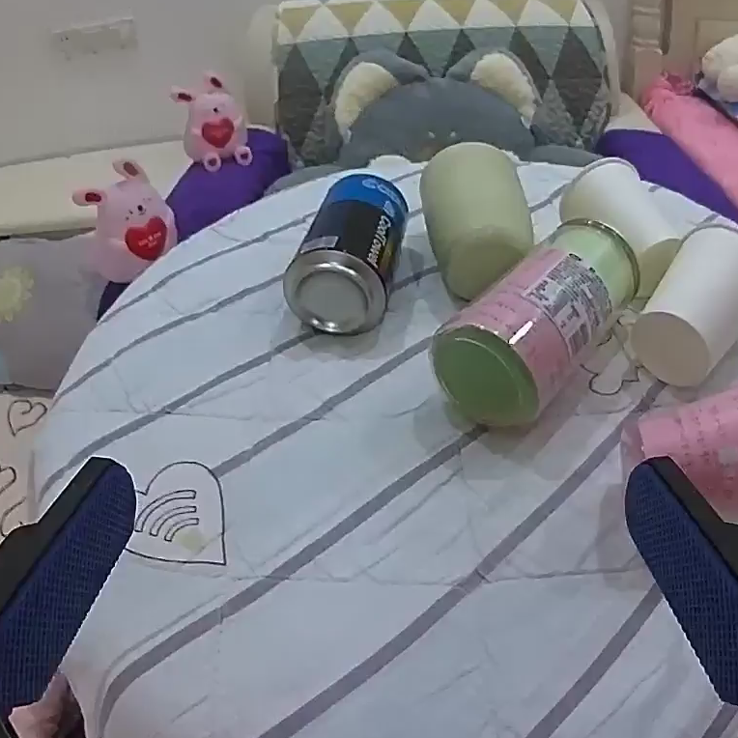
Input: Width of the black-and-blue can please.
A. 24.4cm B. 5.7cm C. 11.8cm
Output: B. 5.7cm
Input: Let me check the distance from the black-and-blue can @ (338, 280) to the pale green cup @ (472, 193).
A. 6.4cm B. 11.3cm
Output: B. 11.3cm
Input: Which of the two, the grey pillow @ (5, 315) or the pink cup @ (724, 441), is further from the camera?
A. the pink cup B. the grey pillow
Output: B. the grey pillow
